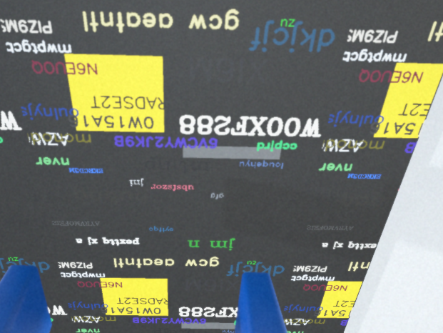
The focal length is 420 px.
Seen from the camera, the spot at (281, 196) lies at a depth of 135mm.
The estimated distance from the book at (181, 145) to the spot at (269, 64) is 34mm.
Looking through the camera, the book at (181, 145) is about 122mm away.
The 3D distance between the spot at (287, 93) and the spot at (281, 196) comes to 36mm.
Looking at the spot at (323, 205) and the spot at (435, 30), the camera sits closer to the spot at (435, 30).
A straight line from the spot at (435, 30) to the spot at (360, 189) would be 51mm long.
